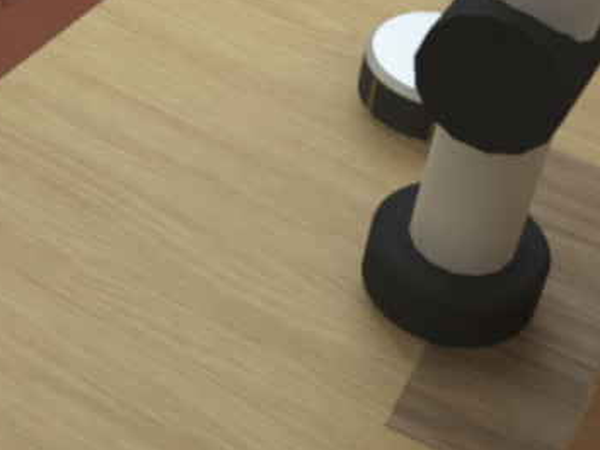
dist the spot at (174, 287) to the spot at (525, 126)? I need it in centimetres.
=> Roughly 19.7 centimetres in a straight line.
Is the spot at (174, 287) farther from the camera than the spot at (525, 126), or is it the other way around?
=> The farther one is the spot at (174, 287).
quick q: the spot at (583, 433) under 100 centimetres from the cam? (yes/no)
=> yes
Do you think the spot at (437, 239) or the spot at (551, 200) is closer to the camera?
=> It's the spot at (437, 239).
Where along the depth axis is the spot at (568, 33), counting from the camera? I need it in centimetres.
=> It's 56.3 centimetres away.
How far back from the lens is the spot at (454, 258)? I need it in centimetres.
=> Estimated at 65.5 centimetres.
